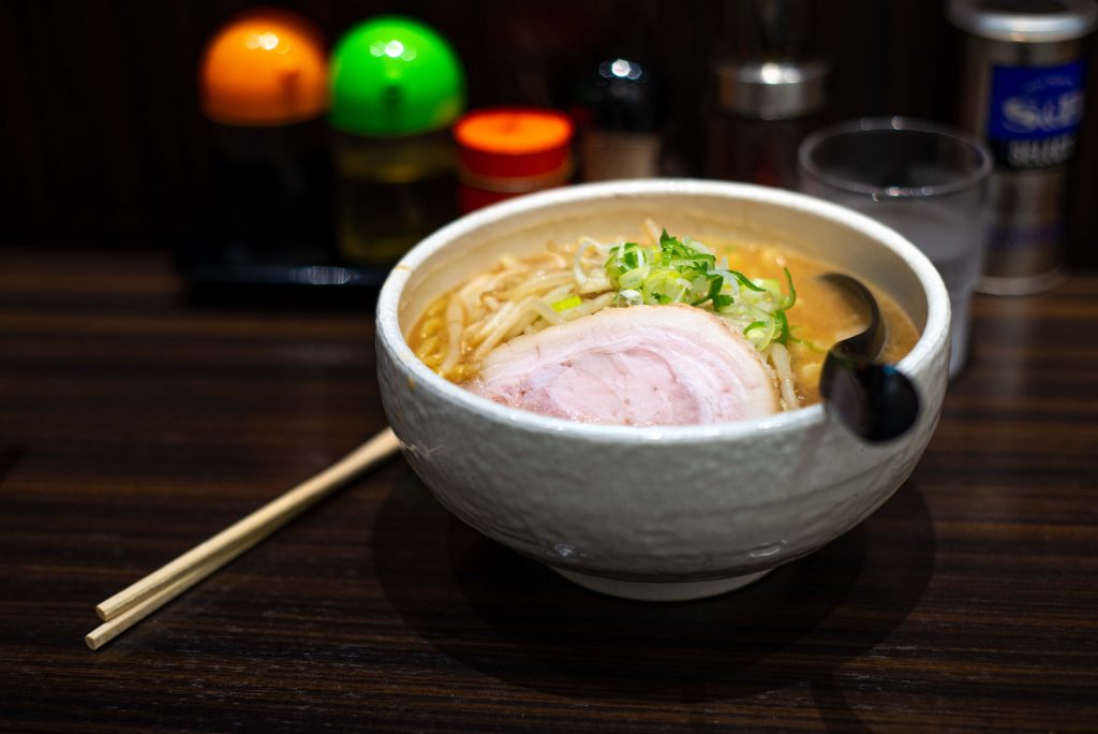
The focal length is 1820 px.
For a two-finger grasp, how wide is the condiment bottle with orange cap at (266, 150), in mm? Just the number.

51

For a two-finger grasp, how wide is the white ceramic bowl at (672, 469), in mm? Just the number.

168

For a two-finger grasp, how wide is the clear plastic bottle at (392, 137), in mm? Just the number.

51

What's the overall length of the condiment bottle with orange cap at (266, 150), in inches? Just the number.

4.7

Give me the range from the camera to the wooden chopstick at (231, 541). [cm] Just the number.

63.1

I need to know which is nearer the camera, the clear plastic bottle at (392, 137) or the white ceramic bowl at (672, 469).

white ceramic bowl

